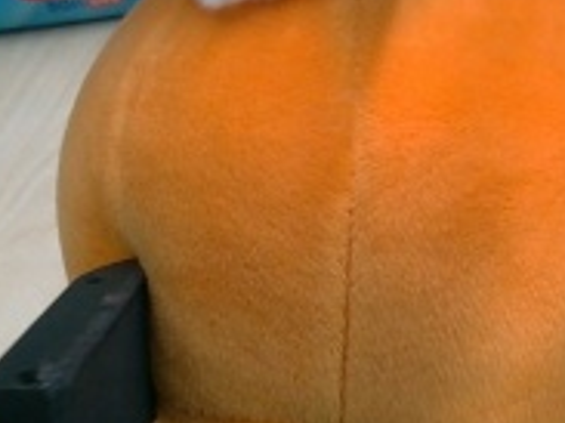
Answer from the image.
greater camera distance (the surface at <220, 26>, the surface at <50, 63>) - the surface at <50, 63>
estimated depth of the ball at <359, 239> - 7.2cm
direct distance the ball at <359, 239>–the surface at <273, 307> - 1.3cm
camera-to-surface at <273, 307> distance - 7.6cm
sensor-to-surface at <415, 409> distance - 7.2cm
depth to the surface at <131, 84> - 8.8cm
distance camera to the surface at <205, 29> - 8.5cm
